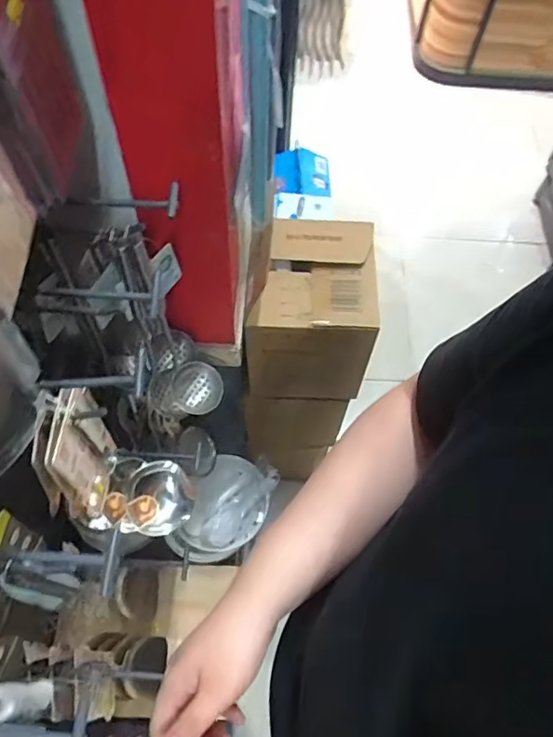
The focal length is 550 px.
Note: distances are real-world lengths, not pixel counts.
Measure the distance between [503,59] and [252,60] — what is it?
173.2cm

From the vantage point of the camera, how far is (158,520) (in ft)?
1.953

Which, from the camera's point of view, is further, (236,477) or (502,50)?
(502,50)

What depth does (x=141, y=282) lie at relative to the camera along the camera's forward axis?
554 mm

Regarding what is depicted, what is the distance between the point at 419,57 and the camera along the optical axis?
2.031 meters

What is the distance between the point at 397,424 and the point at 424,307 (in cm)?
146.8

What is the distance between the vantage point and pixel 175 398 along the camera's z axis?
2.356 feet

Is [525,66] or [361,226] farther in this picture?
[525,66]

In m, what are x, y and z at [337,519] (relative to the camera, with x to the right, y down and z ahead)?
(0.050, 0.125, 0.456)

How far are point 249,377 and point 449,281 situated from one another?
1.132 metres

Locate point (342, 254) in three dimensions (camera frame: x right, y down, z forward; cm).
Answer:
(10.7, -18.6, 90.5)

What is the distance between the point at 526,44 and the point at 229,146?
1.772 m

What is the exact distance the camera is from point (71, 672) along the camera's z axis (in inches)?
23.71

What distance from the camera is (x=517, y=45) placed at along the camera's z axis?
73.67 inches

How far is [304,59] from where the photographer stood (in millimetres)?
1272

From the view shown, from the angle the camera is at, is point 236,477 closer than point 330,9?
No

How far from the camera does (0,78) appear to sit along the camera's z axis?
32.2 centimetres

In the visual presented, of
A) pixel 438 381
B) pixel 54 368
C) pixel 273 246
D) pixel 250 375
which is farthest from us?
pixel 250 375

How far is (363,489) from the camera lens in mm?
459

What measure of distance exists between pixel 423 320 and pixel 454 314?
135 mm

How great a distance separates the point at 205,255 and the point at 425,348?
130.1cm

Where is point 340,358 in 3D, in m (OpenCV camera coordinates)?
(0.108, -0.016, 0.935)

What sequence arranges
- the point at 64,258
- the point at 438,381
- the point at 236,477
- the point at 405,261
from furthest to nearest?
the point at 405,261, the point at 236,477, the point at 64,258, the point at 438,381
